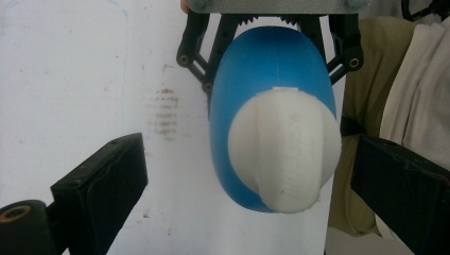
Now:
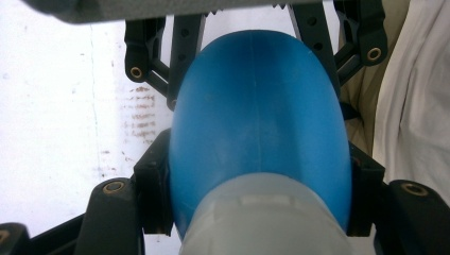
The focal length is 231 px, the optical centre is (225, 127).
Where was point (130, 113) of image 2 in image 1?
[154, 111]
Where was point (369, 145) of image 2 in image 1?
hidden
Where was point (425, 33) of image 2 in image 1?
[427, 58]
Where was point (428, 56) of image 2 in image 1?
[430, 79]
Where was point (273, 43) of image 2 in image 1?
moved
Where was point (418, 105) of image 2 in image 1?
[420, 123]
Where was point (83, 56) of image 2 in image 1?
[117, 58]
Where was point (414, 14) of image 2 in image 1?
[418, 40]
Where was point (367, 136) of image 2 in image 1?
hidden
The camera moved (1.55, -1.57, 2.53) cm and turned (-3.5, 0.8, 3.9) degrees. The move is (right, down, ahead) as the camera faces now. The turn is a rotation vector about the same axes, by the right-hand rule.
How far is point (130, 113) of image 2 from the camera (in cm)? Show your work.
Same point in image 1: (154, 111)
Lens distortion: small
Without the rotation = (154, 111) rotated by (3.5, -0.8, -3.9) degrees = (149, 102)
Shift in x = 149 − 130 = 19 px
Pixels from centre = 149 − 225 = -76 px
Depth = (focal length × move right − pixels from centre × move ahead) / shift = (231 × 1.55 − (-76) × 2.53) / 19 = (358.05 − (-192.28)) / 19 = 550.33 / 19 = 29.0 cm
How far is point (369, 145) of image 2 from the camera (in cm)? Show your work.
Same point in image 1: hidden, so can't triangulate
Depth by eye ≈ 37.2 cm
